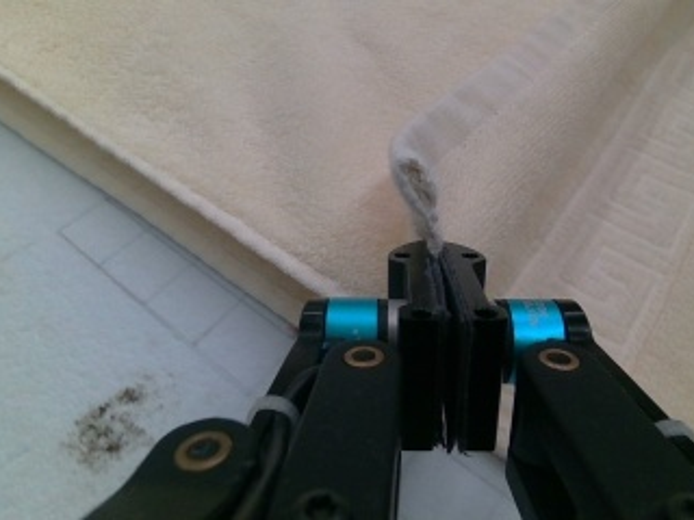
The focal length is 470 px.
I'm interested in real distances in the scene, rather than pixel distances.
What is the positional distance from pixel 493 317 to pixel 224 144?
147mm

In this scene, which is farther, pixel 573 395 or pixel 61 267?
pixel 61 267

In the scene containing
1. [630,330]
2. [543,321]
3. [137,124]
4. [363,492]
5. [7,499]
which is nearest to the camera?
[363,492]

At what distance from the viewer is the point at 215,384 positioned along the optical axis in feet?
0.45

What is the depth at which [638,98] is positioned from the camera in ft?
0.69

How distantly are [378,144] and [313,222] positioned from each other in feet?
0.16

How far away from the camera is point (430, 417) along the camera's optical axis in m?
0.08

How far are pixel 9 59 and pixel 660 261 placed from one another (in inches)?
10.98

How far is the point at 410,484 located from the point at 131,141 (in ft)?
0.54

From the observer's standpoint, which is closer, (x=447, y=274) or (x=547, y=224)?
(x=447, y=274)

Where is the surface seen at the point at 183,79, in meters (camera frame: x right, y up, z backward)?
(-0.071, 0.080, -0.213)

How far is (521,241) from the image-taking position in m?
0.16

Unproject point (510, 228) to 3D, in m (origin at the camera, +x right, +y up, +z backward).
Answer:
(0.059, 0.011, -0.165)

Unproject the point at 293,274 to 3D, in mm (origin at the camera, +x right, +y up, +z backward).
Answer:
(-16, -4, -146)

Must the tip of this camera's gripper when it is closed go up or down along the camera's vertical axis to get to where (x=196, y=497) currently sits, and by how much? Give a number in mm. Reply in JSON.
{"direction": "down", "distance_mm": 17}

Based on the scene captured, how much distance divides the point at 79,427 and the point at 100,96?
141 mm

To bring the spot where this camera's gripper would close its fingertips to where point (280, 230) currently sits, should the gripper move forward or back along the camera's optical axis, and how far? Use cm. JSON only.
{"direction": "forward", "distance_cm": 5.6}

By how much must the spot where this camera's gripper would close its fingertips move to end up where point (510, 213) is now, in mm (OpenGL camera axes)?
(41, 24, -55)

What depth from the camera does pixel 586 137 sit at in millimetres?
192

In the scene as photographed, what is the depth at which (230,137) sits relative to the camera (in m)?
0.20

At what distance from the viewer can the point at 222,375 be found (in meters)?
0.14

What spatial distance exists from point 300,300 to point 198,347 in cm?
3.3

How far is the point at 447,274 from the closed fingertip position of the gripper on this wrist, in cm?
1.8

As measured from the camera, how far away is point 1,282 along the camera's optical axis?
0.528 feet

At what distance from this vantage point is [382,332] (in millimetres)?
84

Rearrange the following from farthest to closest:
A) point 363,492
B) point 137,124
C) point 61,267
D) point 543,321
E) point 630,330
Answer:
point 137,124 > point 61,267 > point 630,330 > point 543,321 > point 363,492
